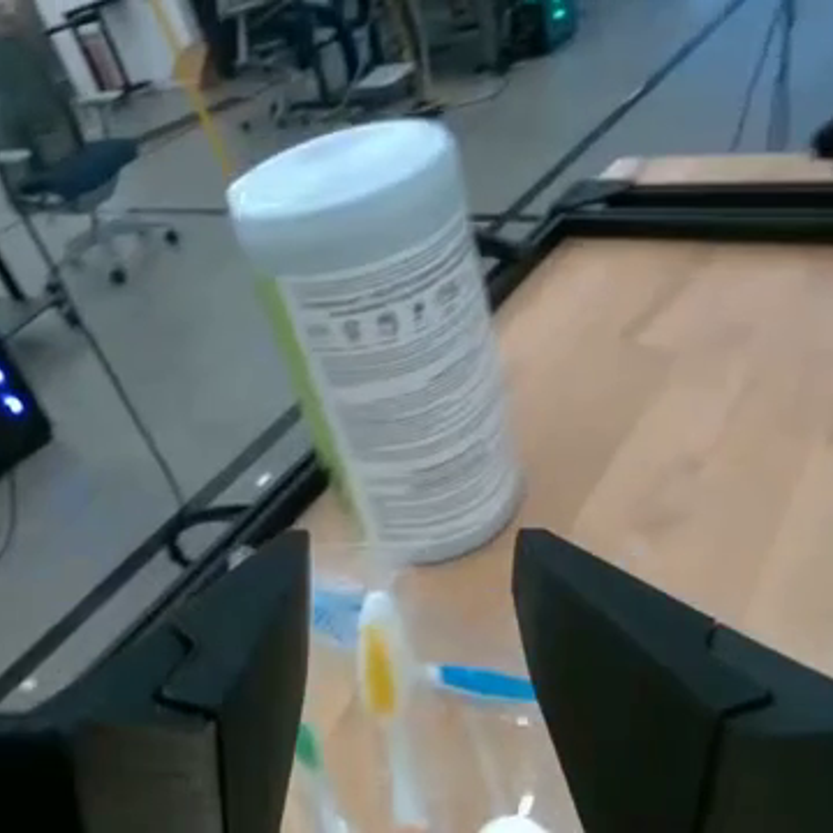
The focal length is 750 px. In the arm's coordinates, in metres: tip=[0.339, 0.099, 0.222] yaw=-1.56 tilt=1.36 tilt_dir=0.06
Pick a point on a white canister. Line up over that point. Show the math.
White canister: at (350, 207)
Spot straight below the gripper: below the image
Offset right in the image ≈ -0.009 m
Offset up in the image ≈ 0.218 m
Image right, in the arm's axes = (cos(yaw), sin(yaw)) = (cos(-1.56), sin(-1.56)) = (0.011, -1.000)
Image up, in the arm's axes = (-sin(yaw), cos(yaw)) = (1.000, 0.011)
Move = offset right · image right + offset up · image up = -0.009 · (0.011, -1.000) + 0.218 · (1.000, 0.011) = (0.218, 0.011) m
Goal = tip + move = (0.339, 0.099) + (0.218, 0.011) = (0.557, 0.110) m
Distance to move = √(0.218² + 0.011²) = 0.218 m
Lined up before the move (within 0.02 m)? 0.218 ≥ 0.02, so no
